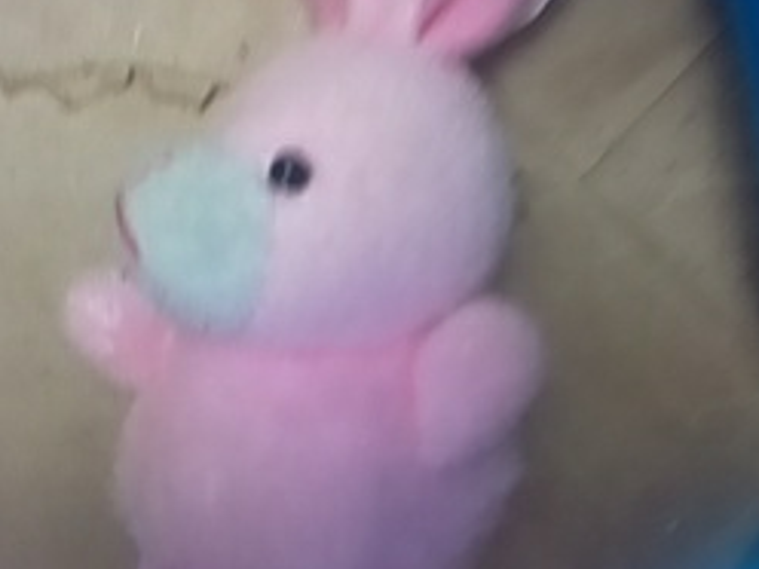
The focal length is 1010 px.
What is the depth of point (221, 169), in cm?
9.5
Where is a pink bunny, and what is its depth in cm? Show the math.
Pixel: (310, 344)
Edges: (127, 268), (505, 305)
Apparent size = √((505 - 127)² + (305 - 268)²) = 380 px
True size ≈ 3.7 cm
Depth = focal length × true size / apparent size = 1010 × 3.7 / 380 = 9.8 cm
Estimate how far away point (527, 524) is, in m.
0.126
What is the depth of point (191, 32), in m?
0.129
